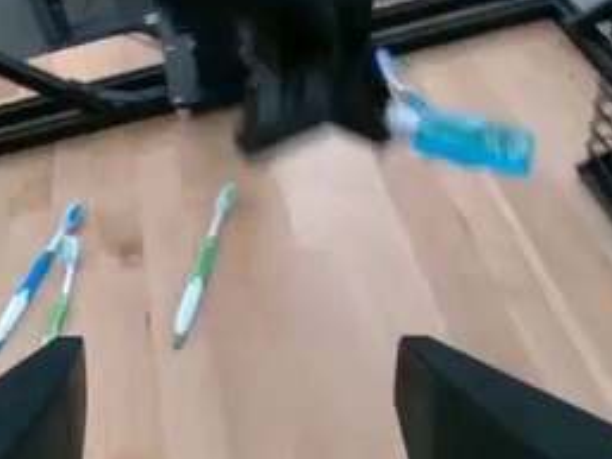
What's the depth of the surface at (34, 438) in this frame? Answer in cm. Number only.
7.3
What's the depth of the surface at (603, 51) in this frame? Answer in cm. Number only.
83.3
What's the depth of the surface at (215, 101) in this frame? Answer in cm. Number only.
85.4
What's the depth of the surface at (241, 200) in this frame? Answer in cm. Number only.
75.9
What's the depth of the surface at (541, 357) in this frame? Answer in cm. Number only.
61.0
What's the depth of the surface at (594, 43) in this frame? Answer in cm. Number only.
84.4
